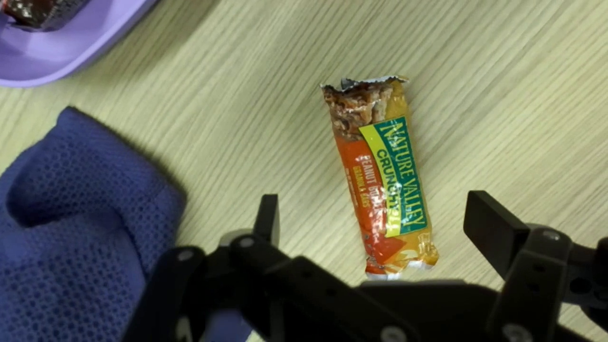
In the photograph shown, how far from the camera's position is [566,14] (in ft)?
0.63

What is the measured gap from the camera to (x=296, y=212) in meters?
0.23

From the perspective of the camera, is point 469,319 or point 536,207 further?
point 536,207

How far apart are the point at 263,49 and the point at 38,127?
0.16 meters

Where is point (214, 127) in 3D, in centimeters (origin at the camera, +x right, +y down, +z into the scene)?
(-5.8, -2.8, 22.2)

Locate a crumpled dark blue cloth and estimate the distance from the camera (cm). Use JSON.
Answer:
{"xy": [71, 246], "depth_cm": 19.9}

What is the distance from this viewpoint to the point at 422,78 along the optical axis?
0.676 ft

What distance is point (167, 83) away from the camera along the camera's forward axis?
8.63 inches

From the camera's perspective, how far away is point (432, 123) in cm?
21.2

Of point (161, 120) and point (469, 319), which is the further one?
point (161, 120)

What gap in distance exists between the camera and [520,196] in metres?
0.22

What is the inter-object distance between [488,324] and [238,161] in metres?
0.18

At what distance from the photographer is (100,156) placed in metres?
0.22

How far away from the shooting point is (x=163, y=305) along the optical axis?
88 millimetres

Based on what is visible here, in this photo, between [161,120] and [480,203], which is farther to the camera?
[161,120]

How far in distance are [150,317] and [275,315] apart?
0.108ft

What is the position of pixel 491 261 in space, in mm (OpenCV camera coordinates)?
(74, 36, 139)

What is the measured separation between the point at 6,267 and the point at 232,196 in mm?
126
